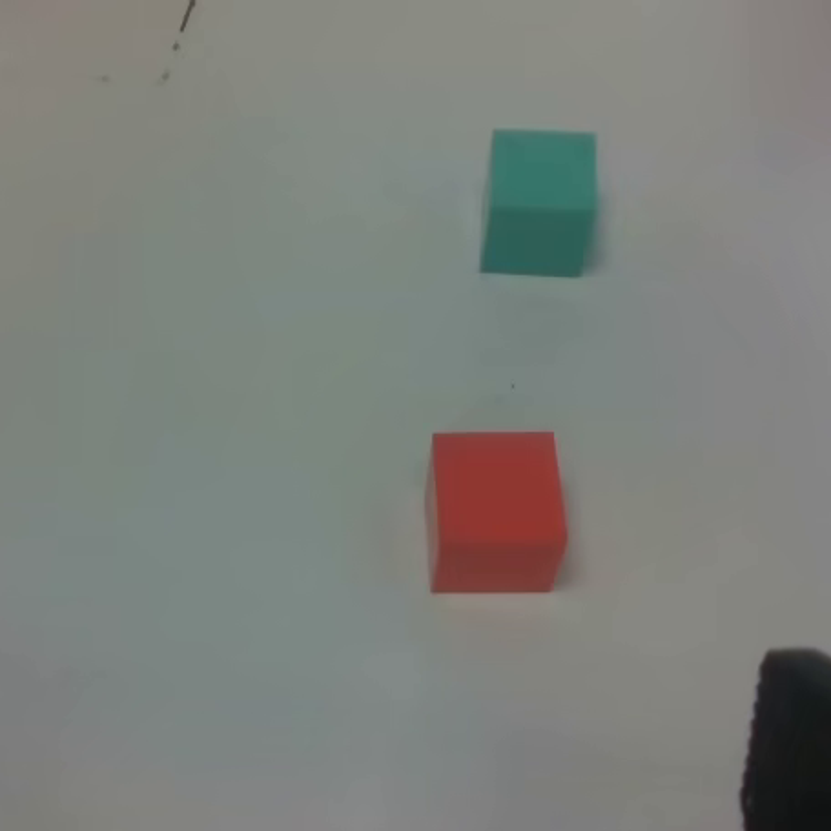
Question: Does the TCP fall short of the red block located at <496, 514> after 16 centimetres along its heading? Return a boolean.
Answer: True

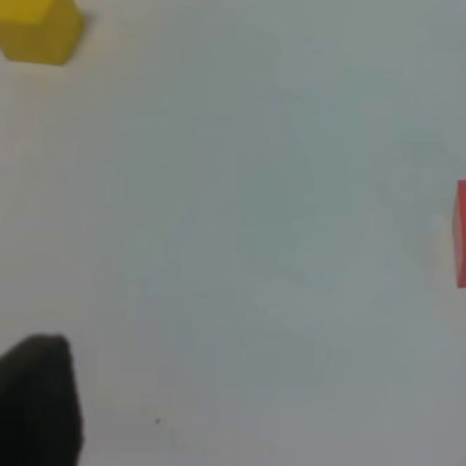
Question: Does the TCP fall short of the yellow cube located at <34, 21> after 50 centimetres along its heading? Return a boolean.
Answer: False

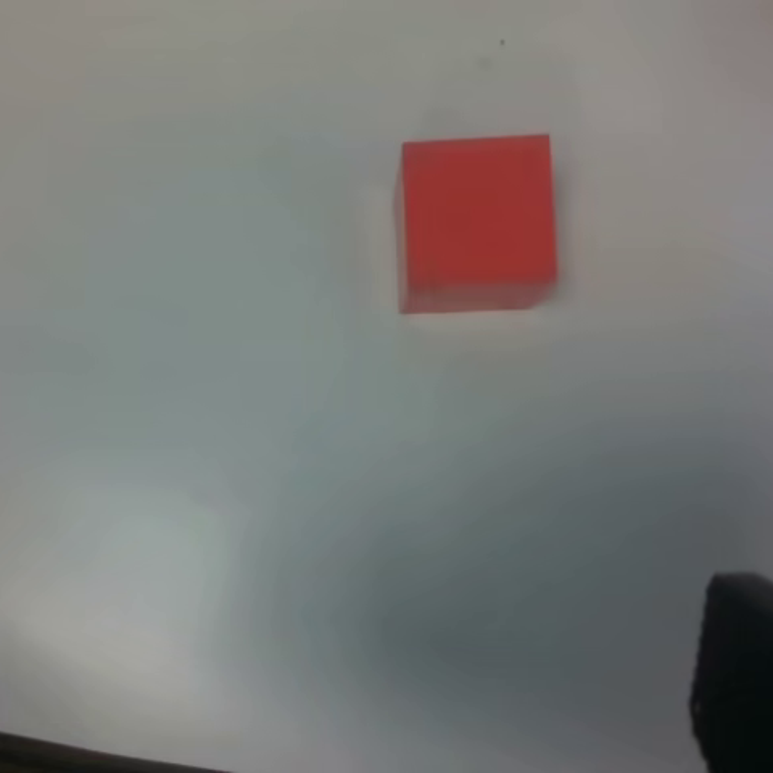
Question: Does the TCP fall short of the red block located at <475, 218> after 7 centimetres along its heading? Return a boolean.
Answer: True

